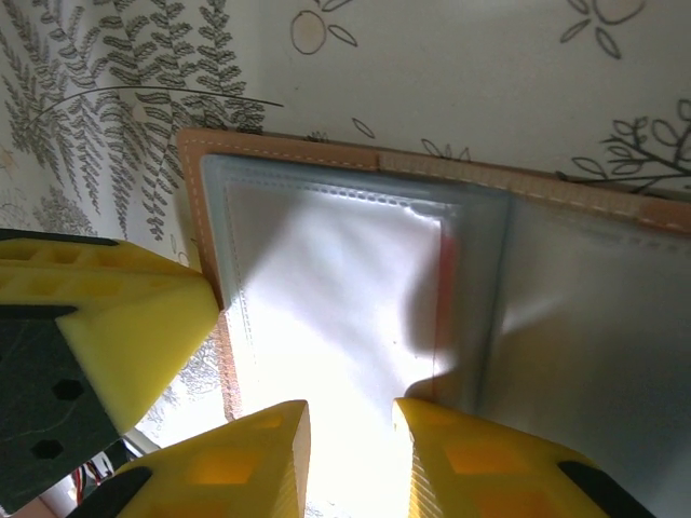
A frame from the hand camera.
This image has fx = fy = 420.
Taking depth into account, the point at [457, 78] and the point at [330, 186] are 0.03 meters apart.
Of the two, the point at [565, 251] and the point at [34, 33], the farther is the point at [34, 33].
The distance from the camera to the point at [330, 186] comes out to 0.08 meters.
